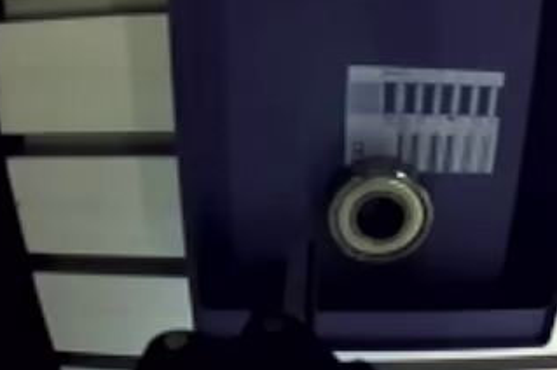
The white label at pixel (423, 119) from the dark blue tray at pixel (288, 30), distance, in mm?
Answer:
52 mm
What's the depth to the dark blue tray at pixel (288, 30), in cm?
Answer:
20.0 cm
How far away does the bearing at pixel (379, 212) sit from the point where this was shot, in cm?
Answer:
22.3 cm
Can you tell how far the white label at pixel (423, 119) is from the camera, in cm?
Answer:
21.3 cm
